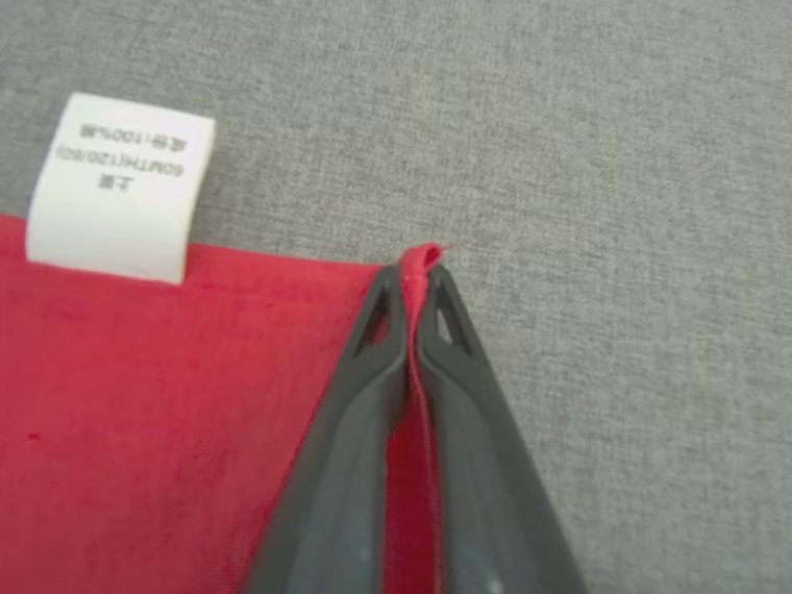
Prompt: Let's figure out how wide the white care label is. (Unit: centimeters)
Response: 2.6 centimetres

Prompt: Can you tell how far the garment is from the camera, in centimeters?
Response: 8.4 centimetres

